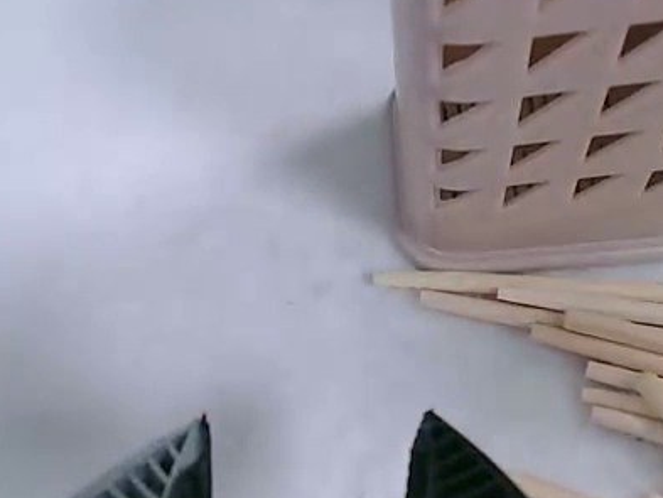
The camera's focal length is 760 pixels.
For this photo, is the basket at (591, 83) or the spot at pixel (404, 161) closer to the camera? The basket at (591, 83).
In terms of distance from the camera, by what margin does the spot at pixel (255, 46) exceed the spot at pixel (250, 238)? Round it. About 4cm.
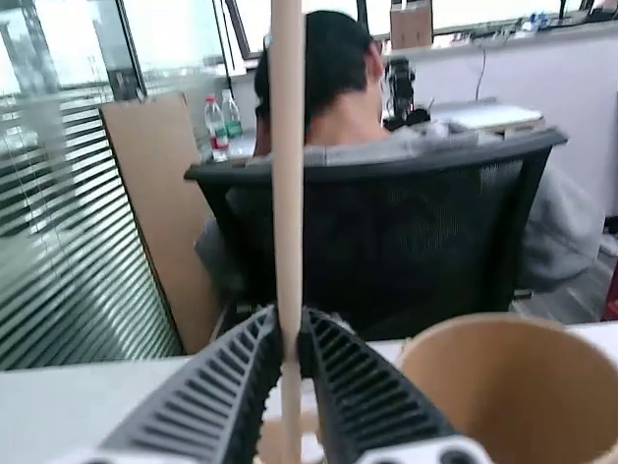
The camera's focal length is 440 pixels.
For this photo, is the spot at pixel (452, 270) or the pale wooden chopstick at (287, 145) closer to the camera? The pale wooden chopstick at (287, 145).
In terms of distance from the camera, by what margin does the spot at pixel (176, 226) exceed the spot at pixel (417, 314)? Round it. About 39cm.
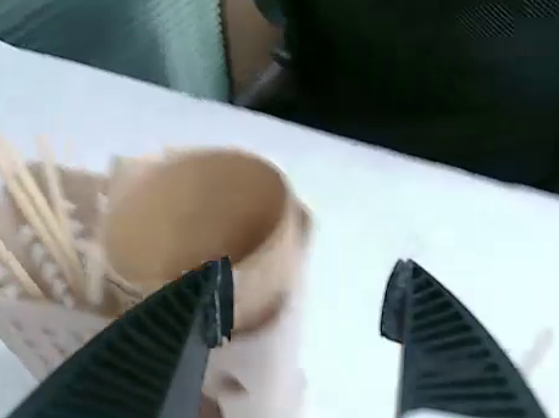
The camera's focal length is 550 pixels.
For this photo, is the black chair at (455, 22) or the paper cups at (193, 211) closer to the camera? The paper cups.
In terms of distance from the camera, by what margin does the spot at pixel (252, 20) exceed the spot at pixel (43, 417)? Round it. About 104cm.
